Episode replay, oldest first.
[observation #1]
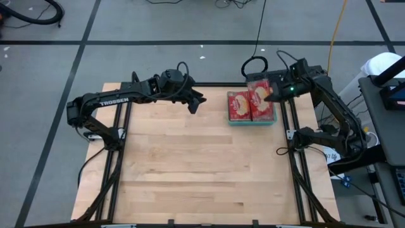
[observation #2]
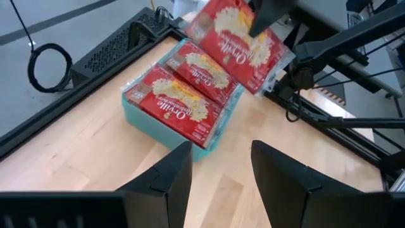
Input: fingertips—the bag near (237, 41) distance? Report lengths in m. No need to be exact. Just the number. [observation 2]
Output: 0.26
